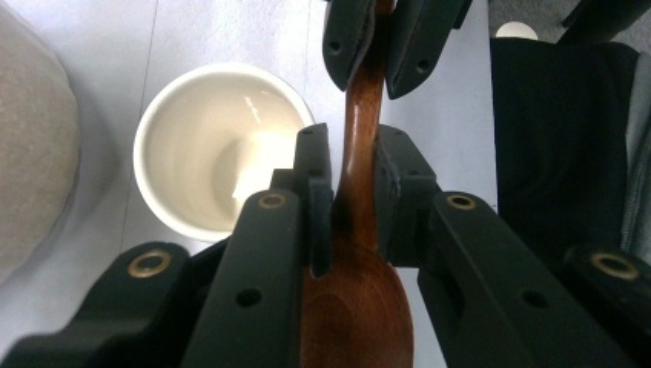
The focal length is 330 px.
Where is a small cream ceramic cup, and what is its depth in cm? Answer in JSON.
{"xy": [208, 144], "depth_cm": 14.9}
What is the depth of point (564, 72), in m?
0.283
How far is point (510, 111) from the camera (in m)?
0.285
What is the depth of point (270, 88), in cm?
11.9
